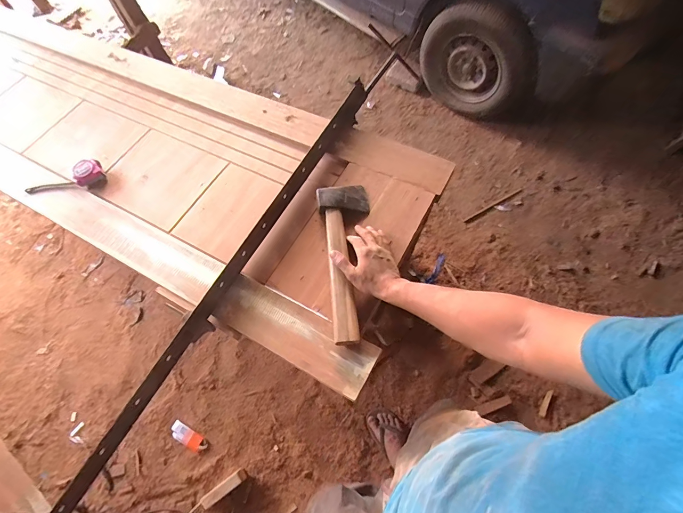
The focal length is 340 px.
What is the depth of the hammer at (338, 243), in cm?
69.2
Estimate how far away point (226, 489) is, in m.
1.209
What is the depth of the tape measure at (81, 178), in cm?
85.9
